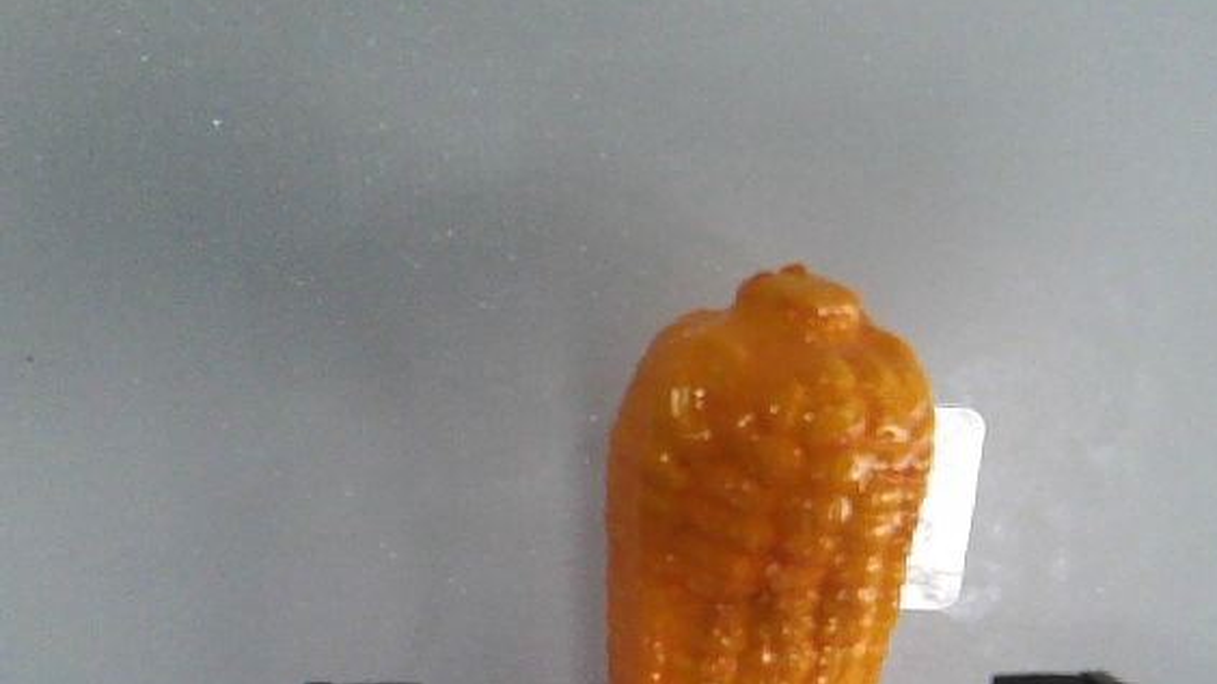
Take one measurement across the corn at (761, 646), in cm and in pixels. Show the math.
True span ≈ 3.9 cm
Edges: (608, 616), (879, 670)
Span in the image = √((879 - 608)² + (670 - 616)²) = 276 px
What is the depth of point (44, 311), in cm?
17.0
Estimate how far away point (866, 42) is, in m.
0.158
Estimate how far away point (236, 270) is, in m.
0.168
